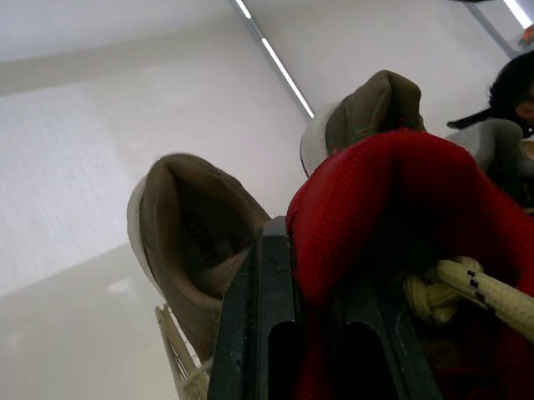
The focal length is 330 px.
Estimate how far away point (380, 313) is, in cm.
6.1
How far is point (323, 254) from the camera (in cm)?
6.4
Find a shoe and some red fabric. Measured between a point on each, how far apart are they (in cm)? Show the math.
Shoe: pixel (385, 104), depth ≈ 22.7 cm
Red fabric: pixel (420, 171), depth ≈ 6.8 cm
Difference in the image plane ≈ 7.9 cm
Depth difference = 22.7 - 6.8 = 15.9 cm
Distance = sqrt(difference in the image plane^2 + depth difference^2) = sqrt(7.9^2 + 15.9^2) = 17.8 cm
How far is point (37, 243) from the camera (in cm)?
67.9
